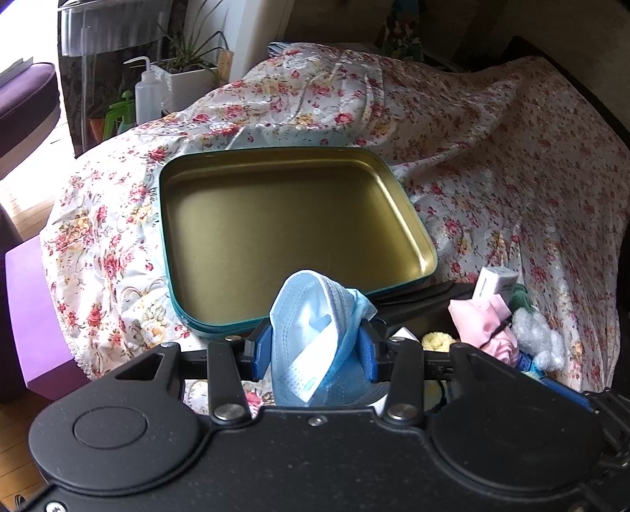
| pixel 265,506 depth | 3.5 centimeters |
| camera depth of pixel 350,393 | 11.8 centimeters |
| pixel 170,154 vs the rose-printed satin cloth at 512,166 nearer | pixel 170,154 |
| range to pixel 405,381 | 7.3 centimeters |
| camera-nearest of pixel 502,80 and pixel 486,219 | pixel 486,219 |
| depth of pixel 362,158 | 41.8 centimeters |
